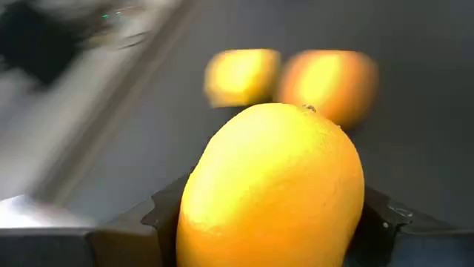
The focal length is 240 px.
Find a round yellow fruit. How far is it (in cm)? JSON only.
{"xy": [272, 201], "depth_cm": 6.0}
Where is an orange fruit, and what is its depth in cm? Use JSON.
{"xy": [329, 76], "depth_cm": 20.3}
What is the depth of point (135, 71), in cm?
38.0
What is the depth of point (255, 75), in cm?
25.2
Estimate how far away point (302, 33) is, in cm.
30.3
